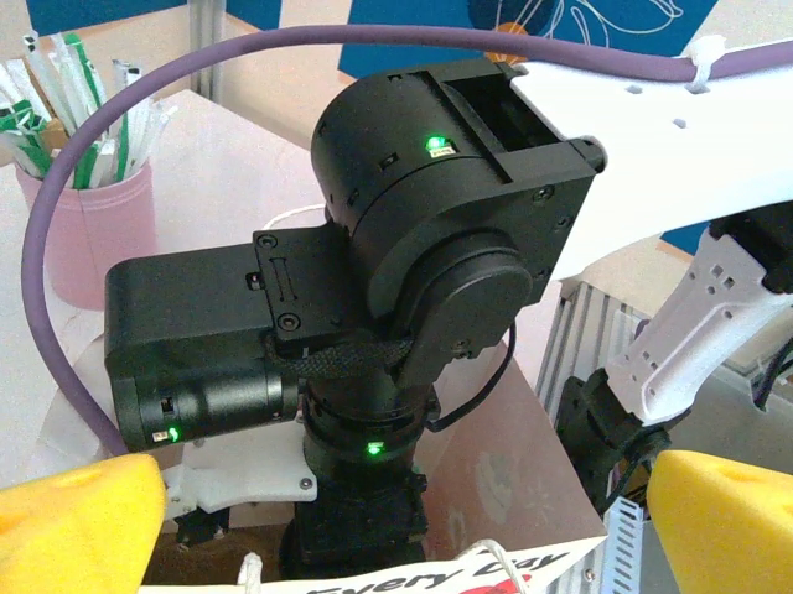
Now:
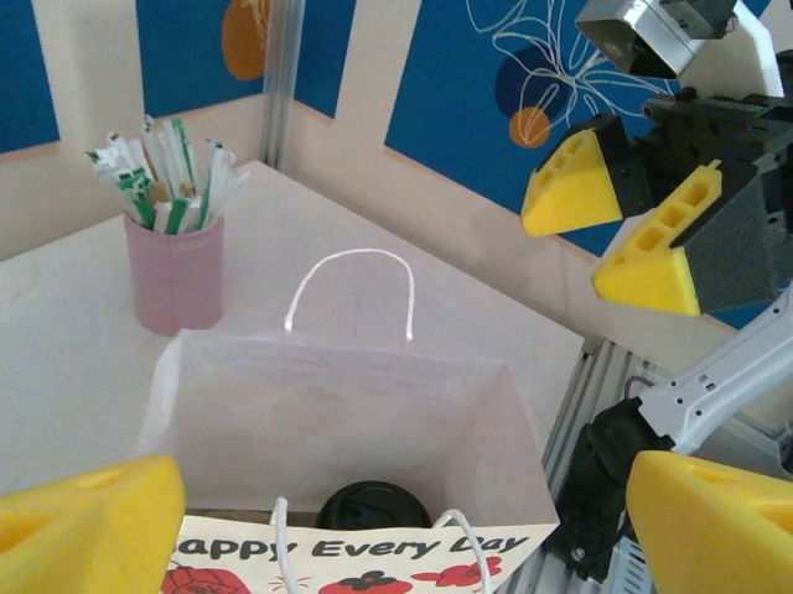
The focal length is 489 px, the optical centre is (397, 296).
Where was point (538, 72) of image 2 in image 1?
out of view
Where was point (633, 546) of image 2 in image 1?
[624, 503]
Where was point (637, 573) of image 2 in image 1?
[629, 531]
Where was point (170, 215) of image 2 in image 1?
[76, 165]
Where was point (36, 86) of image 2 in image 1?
out of view
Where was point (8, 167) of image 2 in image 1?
out of view
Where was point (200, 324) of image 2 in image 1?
hidden
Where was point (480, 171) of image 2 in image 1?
hidden
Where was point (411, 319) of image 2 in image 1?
hidden
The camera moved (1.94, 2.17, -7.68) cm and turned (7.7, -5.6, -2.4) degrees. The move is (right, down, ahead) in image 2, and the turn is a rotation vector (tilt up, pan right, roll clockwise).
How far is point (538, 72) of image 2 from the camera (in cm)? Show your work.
Same point in image 1: out of view, so can't triangulate
Depth by eye ≈ 69.0 cm
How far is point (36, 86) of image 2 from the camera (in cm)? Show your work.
Same point in image 1: out of view, so can't triangulate
Depth by eye ≈ 57.1 cm
